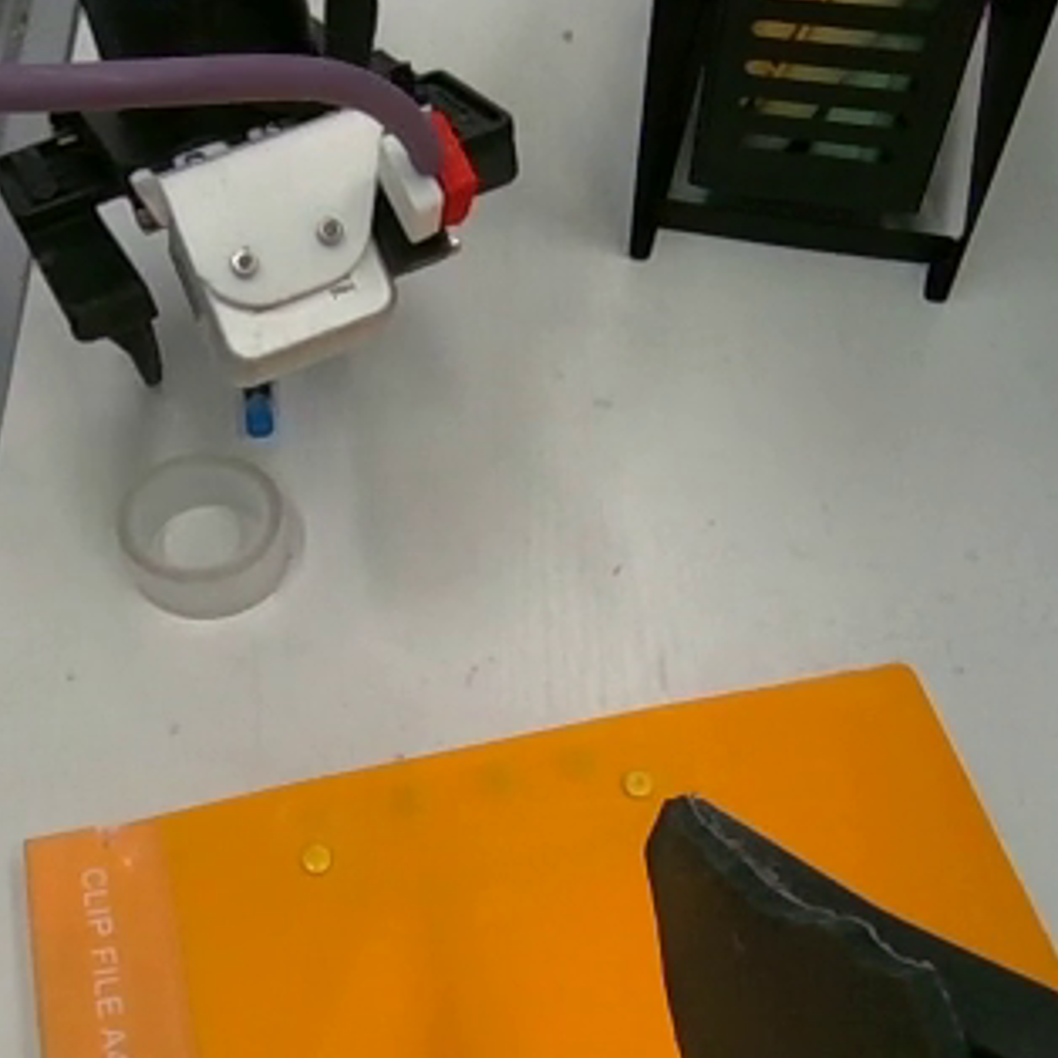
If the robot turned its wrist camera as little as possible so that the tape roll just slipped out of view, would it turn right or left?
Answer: Right.
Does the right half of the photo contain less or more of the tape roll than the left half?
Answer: Less.
